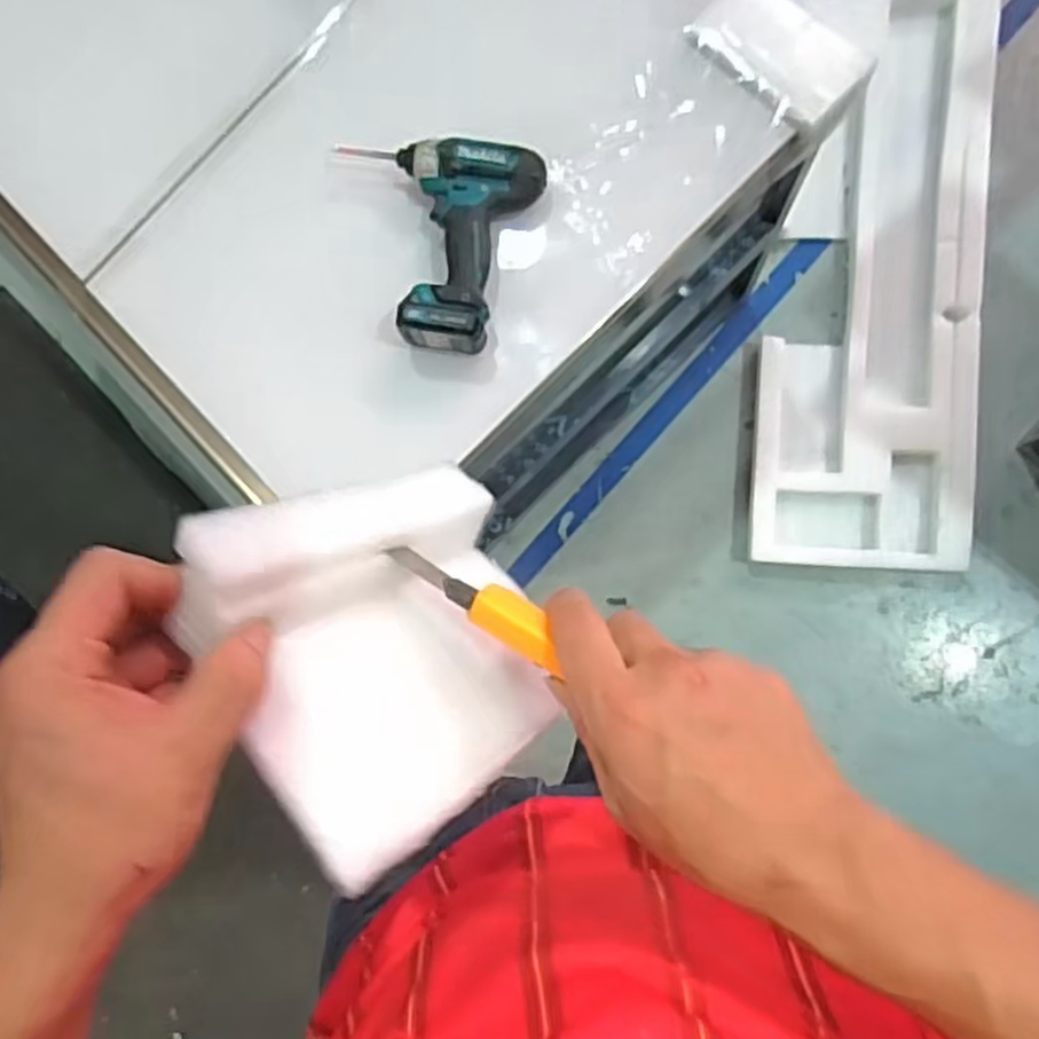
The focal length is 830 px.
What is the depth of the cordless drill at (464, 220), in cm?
82.6
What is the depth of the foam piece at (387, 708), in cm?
38.1
